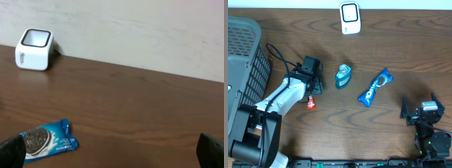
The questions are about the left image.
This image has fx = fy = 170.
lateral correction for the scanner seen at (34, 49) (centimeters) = left: 20
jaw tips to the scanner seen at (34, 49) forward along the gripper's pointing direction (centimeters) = 39
